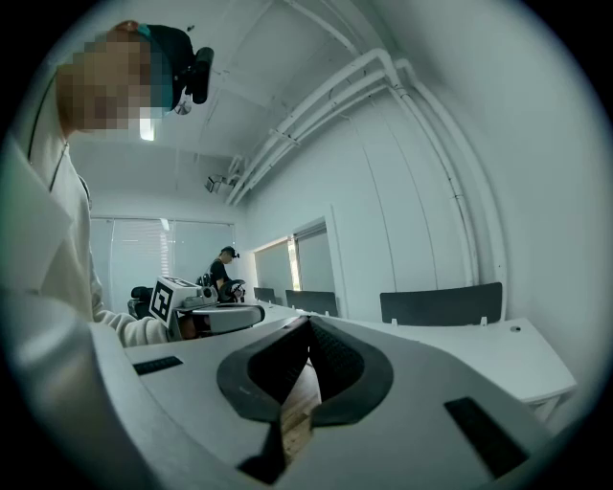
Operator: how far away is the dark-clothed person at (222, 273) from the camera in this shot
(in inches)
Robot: ~65.8 in.
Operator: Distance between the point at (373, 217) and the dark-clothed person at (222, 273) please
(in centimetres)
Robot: ~181.7 cm.
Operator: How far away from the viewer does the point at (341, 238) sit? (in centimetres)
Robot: ~136.9 cm.
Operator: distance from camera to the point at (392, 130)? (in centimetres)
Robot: ~97.9 cm.
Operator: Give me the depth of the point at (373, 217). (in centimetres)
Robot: ~114.9 cm.
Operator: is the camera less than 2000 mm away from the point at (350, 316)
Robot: Yes.
